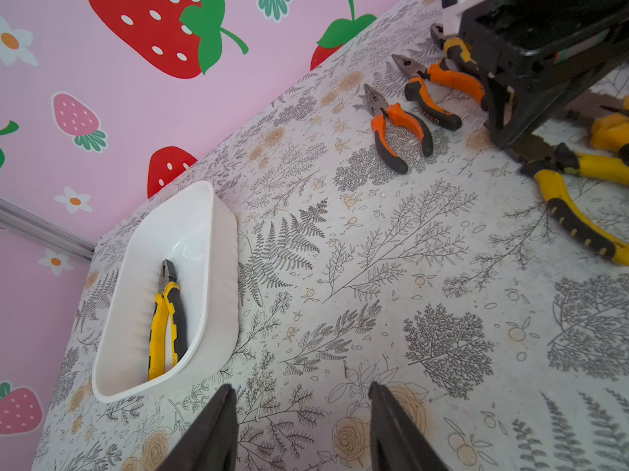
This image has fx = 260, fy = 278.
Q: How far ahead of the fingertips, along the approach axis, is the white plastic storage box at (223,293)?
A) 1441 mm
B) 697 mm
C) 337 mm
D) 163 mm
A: D
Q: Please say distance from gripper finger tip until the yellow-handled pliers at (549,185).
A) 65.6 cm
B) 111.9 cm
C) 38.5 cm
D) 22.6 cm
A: D
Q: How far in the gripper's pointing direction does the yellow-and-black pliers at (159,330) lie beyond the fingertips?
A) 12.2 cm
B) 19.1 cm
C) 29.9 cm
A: B
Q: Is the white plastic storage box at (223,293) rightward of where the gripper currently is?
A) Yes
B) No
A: B
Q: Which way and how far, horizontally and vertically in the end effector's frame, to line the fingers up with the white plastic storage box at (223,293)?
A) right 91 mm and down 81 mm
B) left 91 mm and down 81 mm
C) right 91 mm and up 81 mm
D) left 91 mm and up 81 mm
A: B
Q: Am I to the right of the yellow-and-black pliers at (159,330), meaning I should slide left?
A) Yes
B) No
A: A
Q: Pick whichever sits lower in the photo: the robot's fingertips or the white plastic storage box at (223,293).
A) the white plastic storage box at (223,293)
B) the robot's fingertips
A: B
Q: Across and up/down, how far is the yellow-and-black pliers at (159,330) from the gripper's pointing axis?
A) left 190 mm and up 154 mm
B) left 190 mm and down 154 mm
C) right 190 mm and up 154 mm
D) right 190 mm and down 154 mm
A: B
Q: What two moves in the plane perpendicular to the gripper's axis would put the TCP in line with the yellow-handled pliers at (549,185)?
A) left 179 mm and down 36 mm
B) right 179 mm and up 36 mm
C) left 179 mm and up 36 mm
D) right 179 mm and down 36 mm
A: B
